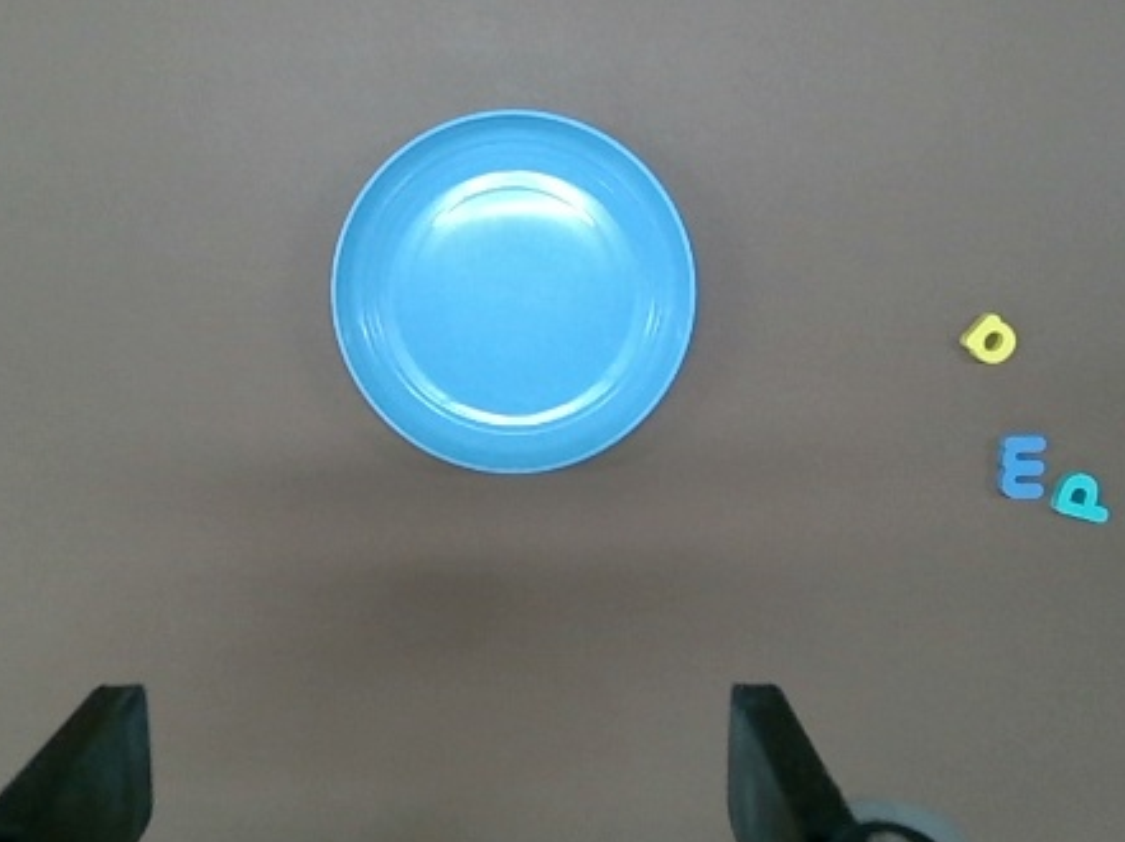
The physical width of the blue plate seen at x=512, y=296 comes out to 0.20 metres.
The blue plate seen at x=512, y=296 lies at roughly 0.56 metres from the camera.
